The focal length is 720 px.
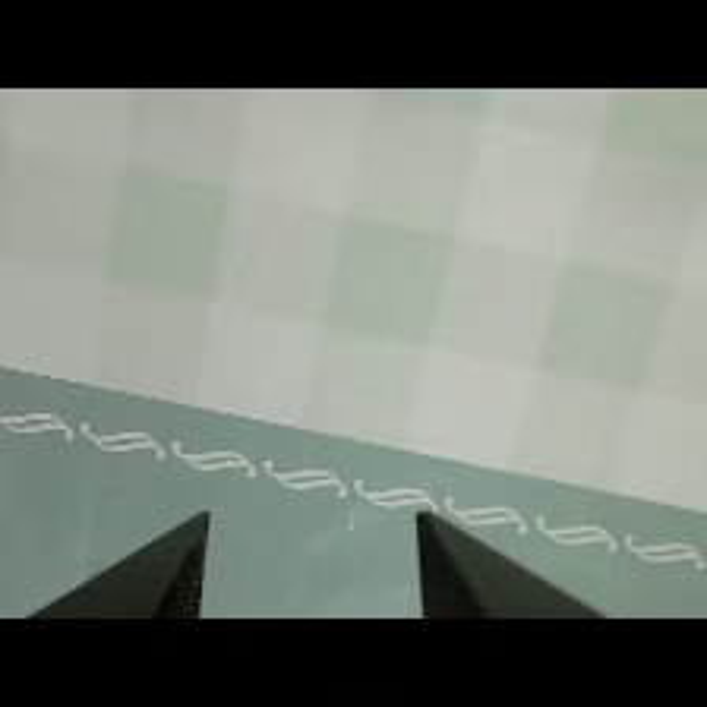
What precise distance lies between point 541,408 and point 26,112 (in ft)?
0.686

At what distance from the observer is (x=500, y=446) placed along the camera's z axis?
0.269 m

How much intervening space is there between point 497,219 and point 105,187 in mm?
137

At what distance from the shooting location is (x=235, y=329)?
0.265m

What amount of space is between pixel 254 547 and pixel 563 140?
7.31 inches

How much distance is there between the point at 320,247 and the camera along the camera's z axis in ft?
0.843

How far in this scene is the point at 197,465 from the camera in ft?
0.912

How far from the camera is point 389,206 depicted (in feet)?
0.830

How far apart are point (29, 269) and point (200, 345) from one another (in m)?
0.067

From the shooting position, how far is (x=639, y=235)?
9.90 inches

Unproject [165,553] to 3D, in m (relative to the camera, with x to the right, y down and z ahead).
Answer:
(-0.031, 0.036, 0.161)

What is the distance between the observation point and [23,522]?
285mm

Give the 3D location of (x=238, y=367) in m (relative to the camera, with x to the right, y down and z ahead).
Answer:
(-0.025, -0.010, 0.268)

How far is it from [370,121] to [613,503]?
0.164m

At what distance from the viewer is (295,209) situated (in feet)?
0.835

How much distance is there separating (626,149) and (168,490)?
204 mm

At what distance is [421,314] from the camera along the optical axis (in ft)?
0.855

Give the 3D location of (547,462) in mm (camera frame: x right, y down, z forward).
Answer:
(90, 26, 269)
